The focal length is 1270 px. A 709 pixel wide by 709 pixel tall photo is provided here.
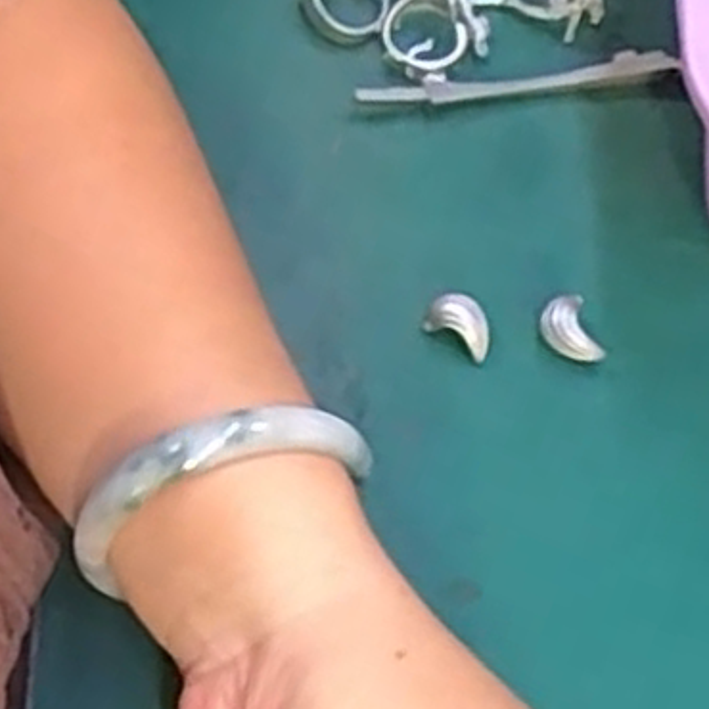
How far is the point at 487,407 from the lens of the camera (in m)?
0.352

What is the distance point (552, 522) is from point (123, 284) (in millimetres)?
135

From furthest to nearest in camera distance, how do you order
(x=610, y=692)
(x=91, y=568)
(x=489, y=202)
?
1. (x=489, y=202)
2. (x=610, y=692)
3. (x=91, y=568)

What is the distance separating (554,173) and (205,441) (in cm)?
17.0

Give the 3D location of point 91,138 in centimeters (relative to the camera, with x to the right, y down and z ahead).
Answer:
(-6.2, -5.0, 29.6)

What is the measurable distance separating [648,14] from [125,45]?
0.585 ft

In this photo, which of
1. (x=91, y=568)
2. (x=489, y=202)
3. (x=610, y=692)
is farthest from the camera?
(x=489, y=202)

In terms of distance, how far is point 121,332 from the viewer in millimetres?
276

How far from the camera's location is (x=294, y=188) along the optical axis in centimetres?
37.5

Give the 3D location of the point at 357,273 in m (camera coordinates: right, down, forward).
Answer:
(0.001, -0.023, 0.364)

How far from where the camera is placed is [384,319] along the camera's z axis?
1.174 feet

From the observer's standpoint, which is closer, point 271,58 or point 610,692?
point 610,692

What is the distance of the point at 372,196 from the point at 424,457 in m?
0.082

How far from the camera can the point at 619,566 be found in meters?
0.338

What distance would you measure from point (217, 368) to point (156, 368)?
0.044 ft

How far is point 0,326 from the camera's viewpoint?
0.286 m

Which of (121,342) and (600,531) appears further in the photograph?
(600,531)

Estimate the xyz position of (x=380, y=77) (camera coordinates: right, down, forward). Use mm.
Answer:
(8, -84, 389)

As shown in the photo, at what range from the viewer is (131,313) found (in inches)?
10.93

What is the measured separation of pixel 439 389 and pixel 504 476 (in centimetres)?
2.9

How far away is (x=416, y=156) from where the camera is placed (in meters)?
0.382

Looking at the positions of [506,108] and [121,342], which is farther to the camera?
[506,108]

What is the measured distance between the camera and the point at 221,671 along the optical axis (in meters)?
0.251
